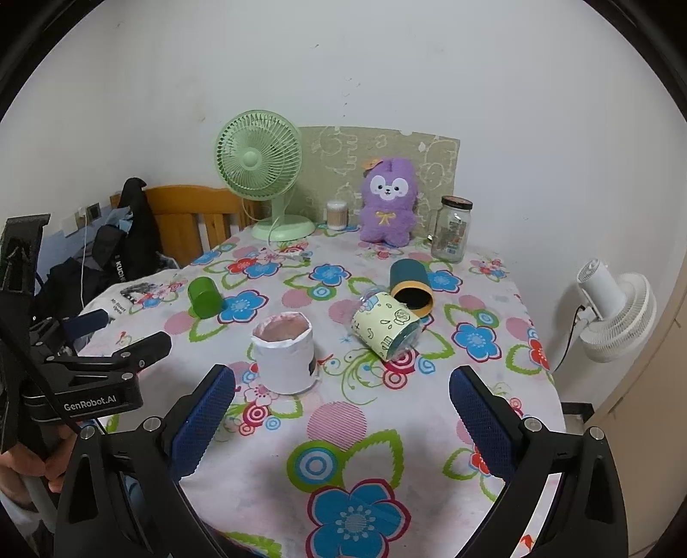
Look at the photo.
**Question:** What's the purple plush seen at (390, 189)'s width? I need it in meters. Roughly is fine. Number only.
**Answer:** 0.12

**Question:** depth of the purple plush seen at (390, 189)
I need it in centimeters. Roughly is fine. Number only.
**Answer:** 59

